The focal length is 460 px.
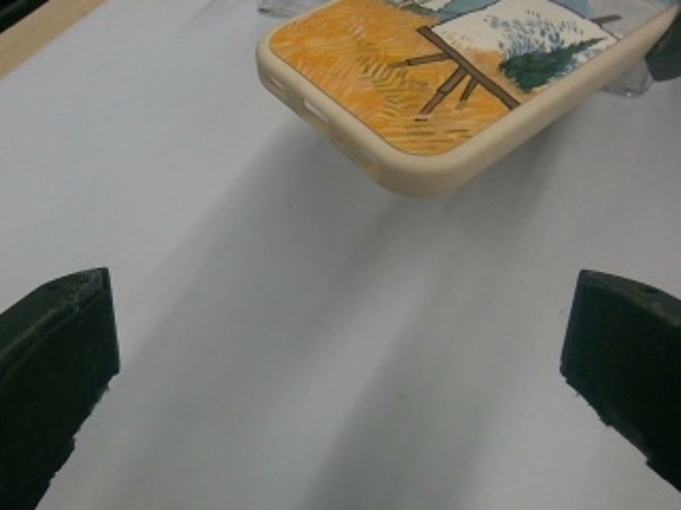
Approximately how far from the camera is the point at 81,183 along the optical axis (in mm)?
245

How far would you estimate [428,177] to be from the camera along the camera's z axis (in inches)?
4.47

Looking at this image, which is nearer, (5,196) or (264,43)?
(264,43)

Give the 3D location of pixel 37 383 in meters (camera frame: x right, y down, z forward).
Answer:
(-0.044, 0.019, 0.063)

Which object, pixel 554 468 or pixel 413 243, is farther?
pixel 413 243

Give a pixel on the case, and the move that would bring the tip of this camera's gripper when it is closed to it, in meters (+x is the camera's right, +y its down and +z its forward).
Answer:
(422,96), offset (0.022, -0.049, 0.011)

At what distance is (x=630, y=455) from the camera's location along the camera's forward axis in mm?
169

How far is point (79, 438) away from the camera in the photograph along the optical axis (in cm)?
17.2

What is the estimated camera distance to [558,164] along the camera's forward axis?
24.1 cm

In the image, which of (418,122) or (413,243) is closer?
(418,122)

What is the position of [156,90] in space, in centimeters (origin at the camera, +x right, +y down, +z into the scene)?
(-11.8, -10.6, 28.6)

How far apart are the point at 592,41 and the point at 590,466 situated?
0.138 metres

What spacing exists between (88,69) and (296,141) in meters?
0.168

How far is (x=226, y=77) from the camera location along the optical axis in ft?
0.949

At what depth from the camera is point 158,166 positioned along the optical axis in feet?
0.818

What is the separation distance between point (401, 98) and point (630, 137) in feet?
0.598

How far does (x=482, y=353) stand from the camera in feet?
0.619

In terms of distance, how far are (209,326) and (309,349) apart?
45 millimetres
